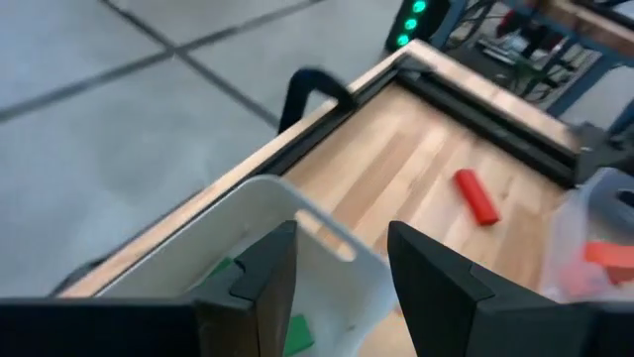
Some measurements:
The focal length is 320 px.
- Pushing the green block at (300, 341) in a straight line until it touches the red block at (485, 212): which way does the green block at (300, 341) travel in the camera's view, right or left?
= right
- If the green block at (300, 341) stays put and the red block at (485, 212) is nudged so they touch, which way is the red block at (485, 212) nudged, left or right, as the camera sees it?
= left
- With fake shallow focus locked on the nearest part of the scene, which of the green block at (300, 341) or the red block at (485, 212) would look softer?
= the red block
